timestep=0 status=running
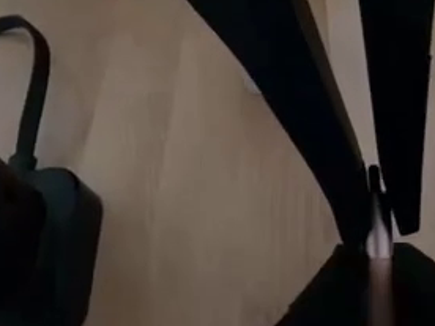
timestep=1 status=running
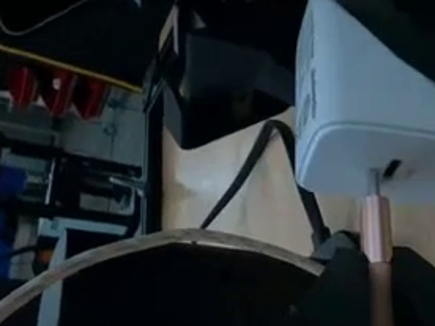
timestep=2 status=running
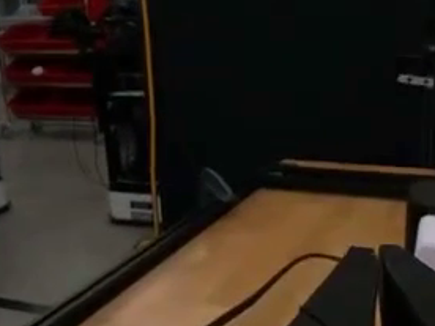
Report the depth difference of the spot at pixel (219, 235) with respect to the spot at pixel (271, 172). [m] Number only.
-0.197
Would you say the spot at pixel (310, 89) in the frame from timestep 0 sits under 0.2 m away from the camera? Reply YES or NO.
YES
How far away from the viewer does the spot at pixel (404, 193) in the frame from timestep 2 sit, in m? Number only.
0.744
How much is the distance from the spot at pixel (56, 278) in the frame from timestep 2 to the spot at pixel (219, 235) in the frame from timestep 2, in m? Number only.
2.151
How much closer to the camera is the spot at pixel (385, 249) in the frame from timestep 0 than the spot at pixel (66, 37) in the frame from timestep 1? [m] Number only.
1.342
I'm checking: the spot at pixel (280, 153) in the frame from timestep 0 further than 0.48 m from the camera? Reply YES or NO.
NO
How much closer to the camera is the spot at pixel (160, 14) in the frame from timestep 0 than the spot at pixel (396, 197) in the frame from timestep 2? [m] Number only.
0.414
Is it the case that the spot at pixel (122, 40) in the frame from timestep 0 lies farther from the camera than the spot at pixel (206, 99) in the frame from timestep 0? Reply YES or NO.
YES
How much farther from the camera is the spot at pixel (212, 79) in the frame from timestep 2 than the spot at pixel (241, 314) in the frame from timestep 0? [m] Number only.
1.315
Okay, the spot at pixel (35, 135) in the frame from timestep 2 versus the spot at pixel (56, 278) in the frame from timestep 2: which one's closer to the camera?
spot at pixel (56, 278) in the frame from timestep 2
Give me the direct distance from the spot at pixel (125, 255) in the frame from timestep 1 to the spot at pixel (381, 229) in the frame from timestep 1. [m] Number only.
0.125
